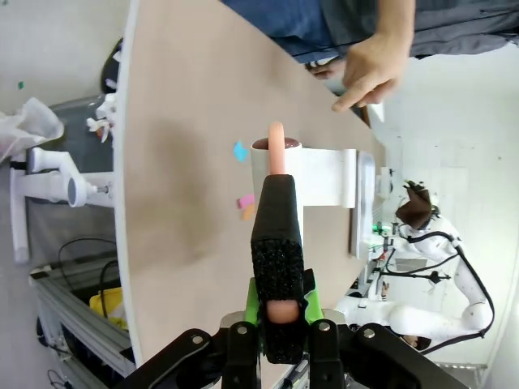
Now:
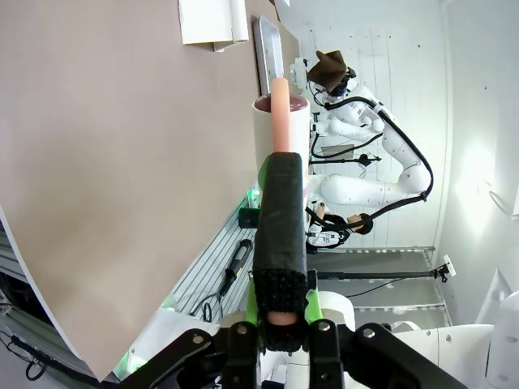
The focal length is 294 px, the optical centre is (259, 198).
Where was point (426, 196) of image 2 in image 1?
[484, 333]
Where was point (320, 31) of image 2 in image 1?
[408, 138]
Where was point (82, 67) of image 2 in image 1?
[217, 250]
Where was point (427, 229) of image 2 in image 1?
[484, 347]
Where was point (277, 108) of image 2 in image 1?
moved
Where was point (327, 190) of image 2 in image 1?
[395, 319]
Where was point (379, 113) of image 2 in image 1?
[455, 247]
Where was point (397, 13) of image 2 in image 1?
[481, 123]
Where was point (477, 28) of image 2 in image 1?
out of view
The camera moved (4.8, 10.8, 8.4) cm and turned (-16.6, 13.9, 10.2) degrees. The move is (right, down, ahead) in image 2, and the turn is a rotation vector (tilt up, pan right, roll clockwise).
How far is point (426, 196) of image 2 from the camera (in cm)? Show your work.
Match in image 1: (484, 333)
Lens distortion: too large to triangulate
Estimated depth ≈ 102.2 cm
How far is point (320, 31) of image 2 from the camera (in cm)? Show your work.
Match in image 1: (408, 138)
Lens distortion: too large to triangulate
Estimated depth ≈ 326.6 cm
